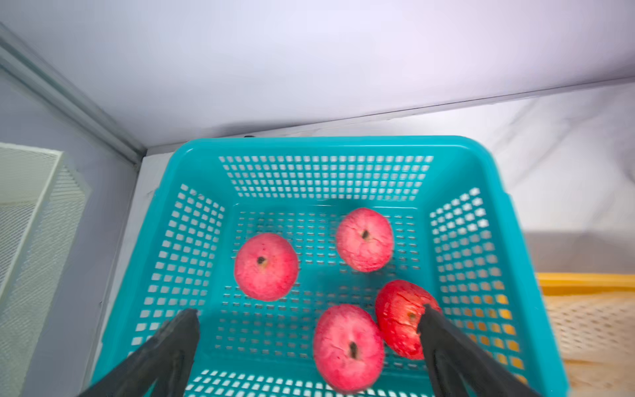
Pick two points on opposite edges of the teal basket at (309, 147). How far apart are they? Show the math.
Real span ≈ 35.5 cm
Opposite edges: (128, 266), (532, 266)
Apparent span = 532 - 128 = 404 px
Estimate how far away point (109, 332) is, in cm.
19.0
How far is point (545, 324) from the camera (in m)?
0.16
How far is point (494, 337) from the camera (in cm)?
19.0
